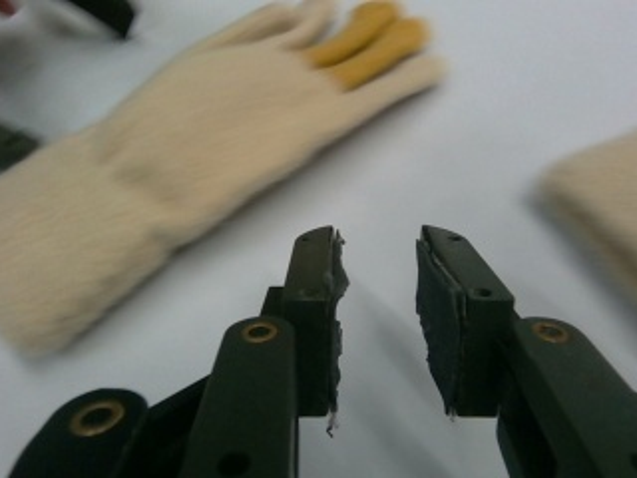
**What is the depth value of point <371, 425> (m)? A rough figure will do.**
Looks like 0.12 metres.

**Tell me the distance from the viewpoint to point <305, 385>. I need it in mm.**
Approximately 76 millimetres.

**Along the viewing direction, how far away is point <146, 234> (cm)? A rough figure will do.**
14 centimetres, roughly.

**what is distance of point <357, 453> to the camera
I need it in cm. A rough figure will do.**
11 centimetres.

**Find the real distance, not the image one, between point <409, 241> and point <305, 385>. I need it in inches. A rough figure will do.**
Best guess: 3 inches.

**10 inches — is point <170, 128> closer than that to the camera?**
Yes

